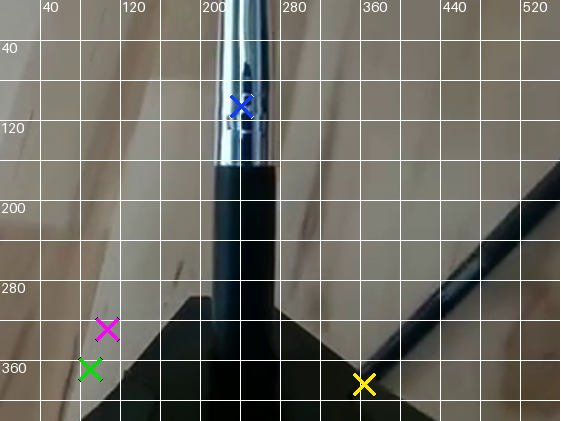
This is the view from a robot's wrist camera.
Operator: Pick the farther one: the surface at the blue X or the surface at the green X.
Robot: the surface at the green X
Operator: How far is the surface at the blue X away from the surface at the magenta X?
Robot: ~99 millimeters
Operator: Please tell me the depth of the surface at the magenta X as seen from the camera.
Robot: ~159 millimeters
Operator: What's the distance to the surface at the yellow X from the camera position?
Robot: ~76 millimeters
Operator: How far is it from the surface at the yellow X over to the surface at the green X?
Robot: ~103 millimeters
